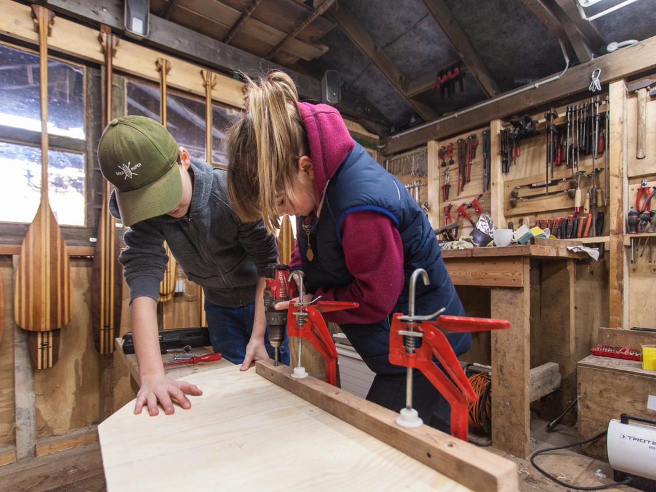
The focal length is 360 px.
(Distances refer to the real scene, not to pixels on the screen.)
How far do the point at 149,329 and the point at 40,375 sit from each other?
5.28 ft

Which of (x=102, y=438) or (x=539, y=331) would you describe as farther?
(x=539, y=331)

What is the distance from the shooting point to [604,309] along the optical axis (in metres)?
2.32

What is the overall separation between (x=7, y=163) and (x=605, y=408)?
11.2ft

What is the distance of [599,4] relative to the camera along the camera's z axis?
2208 millimetres

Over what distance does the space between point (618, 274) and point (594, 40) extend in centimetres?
154

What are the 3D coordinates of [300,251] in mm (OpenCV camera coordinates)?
(-91, 19, 1181)

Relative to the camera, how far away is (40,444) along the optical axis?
1976 millimetres

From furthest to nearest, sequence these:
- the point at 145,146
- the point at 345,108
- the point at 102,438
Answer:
the point at 345,108 > the point at 145,146 > the point at 102,438

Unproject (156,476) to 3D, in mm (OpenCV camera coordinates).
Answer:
(-275, 370, 561)

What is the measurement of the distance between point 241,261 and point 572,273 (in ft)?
6.57

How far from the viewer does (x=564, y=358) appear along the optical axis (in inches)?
86.8

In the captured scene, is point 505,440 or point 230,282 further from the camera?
point 505,440

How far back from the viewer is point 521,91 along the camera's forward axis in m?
2.70

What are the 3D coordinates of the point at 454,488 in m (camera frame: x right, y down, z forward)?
(0.18, 0.35, 0.53)

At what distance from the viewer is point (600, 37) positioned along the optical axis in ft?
7.80

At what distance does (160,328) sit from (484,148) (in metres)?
2.81

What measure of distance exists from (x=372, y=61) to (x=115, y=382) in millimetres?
3034

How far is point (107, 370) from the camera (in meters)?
2.21

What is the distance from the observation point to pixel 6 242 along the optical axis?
6.46 feet

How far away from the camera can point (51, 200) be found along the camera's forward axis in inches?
84.3

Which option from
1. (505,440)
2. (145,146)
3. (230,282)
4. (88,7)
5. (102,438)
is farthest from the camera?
(88,7)
